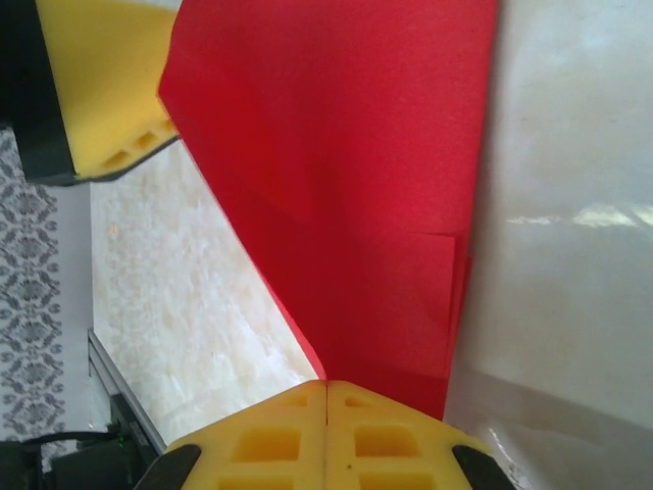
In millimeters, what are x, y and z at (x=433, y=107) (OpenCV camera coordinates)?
(26, -35, 99)

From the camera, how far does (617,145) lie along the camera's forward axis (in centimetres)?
7.2

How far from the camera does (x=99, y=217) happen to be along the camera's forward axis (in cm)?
46.9

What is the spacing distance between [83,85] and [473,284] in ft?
0.39

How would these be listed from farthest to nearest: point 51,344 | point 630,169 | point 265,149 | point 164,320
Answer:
point 51,344
point 164,320
point 265,149
point 630,169

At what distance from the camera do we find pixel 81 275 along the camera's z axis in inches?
22.18

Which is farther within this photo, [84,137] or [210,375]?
[210,375]

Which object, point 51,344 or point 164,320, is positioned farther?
point 51,344

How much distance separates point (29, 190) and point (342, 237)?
22.51 inches

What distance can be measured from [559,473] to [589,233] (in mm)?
49

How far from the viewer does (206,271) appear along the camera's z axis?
8.74 inches

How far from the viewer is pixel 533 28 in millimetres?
83

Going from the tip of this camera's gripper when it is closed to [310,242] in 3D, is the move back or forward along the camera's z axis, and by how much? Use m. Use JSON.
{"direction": "forward", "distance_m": 0.027}

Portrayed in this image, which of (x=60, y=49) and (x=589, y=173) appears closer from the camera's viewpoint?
(x=589, y=173)

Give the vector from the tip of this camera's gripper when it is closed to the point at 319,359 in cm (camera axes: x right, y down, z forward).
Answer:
(-0.3, -0.4, 2.2)

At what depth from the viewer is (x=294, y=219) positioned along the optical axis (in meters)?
0.12

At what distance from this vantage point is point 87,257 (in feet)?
1.85

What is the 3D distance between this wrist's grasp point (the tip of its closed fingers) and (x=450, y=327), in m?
0.03

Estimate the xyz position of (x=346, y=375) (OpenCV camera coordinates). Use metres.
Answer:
(0.005, 0.035, 0.112)

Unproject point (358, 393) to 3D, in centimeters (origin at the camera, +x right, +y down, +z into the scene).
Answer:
(0.7, 3.0, 8.2)

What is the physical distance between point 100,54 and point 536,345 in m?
0.13

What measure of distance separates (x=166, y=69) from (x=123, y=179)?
0.961 feet

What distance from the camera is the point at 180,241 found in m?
0.25

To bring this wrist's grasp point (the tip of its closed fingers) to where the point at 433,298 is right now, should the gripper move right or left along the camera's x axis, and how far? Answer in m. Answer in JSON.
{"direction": "right", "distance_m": 0.026}

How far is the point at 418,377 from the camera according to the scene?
0.10 metres

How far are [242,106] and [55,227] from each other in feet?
1.79

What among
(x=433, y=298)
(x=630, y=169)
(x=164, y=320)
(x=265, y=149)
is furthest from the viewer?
(x=164, y=320)
